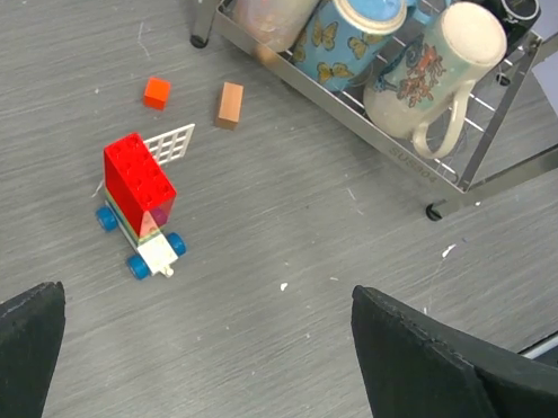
Question: How far am I from the red brick @ (139, 179), measured at the fingertips? Tell me briefly.
Answer: 0.263 metres away.

